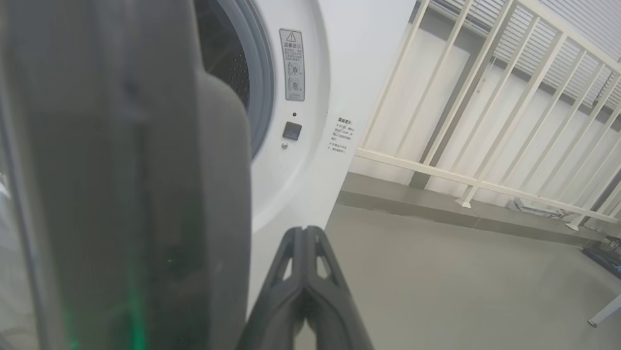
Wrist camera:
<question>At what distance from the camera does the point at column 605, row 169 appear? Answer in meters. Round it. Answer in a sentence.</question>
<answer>The distance from the camera to the point at column 605, row 169 is 2.0 metres.</answer>
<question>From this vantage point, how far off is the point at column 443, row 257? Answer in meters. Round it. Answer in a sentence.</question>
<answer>Relative to the camera, the point at column 443, row 257 sits at a depth of 1.3 metres.</answer>
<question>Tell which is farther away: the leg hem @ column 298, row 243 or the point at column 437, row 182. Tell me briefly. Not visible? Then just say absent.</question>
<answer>absent</answer>
